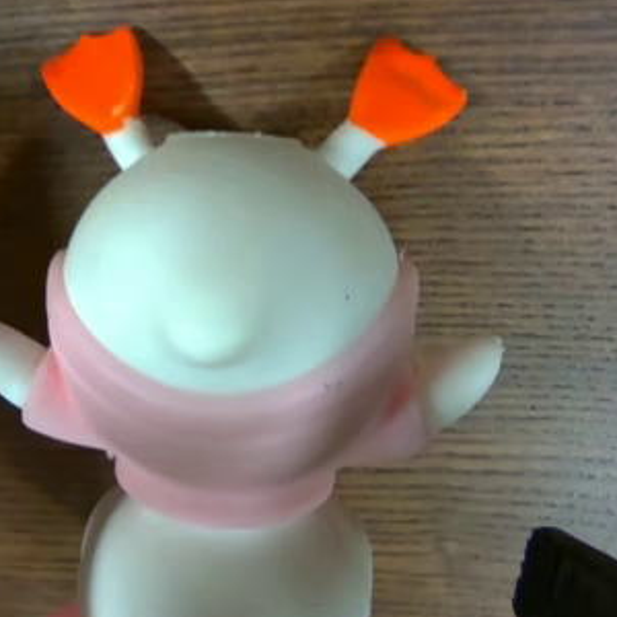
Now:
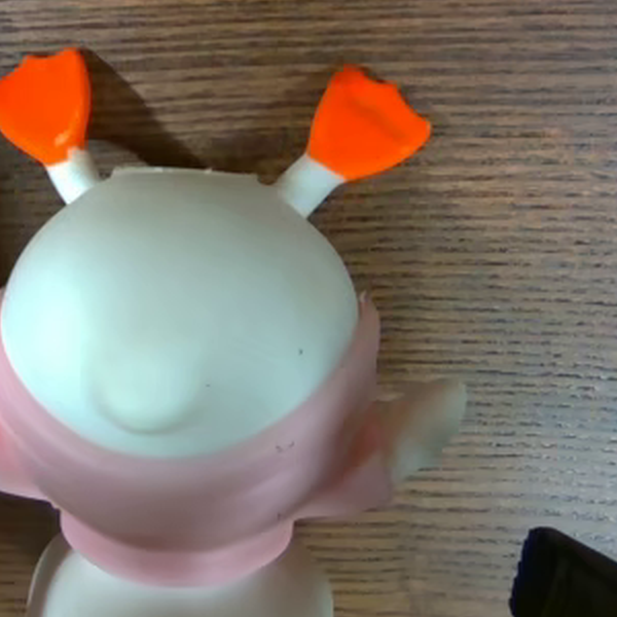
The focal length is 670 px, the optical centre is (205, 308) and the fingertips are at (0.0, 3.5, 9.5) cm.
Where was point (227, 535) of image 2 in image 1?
[276, 474]
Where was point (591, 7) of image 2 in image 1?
out of view
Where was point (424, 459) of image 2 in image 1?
[463, 408]
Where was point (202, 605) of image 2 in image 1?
[251, 546]
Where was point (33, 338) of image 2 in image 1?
[98, 286]
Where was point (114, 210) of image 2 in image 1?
[171, 170]
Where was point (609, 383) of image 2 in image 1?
out of view
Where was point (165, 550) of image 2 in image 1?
[218, 489]
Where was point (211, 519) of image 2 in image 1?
[262, 456]
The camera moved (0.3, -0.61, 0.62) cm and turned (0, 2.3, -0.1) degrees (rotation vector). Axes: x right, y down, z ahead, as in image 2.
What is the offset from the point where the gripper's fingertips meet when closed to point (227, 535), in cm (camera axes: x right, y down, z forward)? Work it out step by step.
Same point in image 1: (276, 474)
Lens distortion: small
Corrected for the turn = (276, 474) rotated by (0, -2.3, 0.1) degrees = (249, 474)
Disparity in y = 474 - 535 = -61 px
Pixels from centre = 474 - 308 = 166 px
Depth = (focal length × move down - pixels from centre × move ahead) / disparity = (670 × (-0.61) - 166 × 0.62) / (-61) = (-408.7 - 102.92) / (-61) = -511.62 / (-61) = 8.4 cm
Right of the camera = (x - centre x) × depth / focal length = (227 - 205) × 8.4 / 670 = 0.3 cm
Down from the camera = (y - centre y) × depth / focal length = (535 - 308) × 8.4 / 670 = 2.8 cm
Offset = (right, down, depth) - fingertips = (0.3, 2.8, 8.4) - (0.0, 3.5, 9.5) = (0.3, -0.7, -1.1) cm
Would the fingertips close on that exact spot? maybe
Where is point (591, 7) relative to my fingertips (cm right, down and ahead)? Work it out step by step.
Same point in image 1: out of view, so can't triangulate
Estimated depth ≈ 9.5 cm
Right of the camera = (x - centre x) × depth / focal length = (591 - 205) × 9.5 / 670 = 5.5 cm
Down from the camera = (y - centre y) × depth / focal length = (7 - 308) × 9.5 / 670 = -4.3 cm
Offset = (right, down, depth) - fingertips = (5.5, -4.3, 9.5) - (0.0, 3.5, 9.5) = (5.5, -7.8, 0.0) cm
Would the fingertips close on that exact spot? no
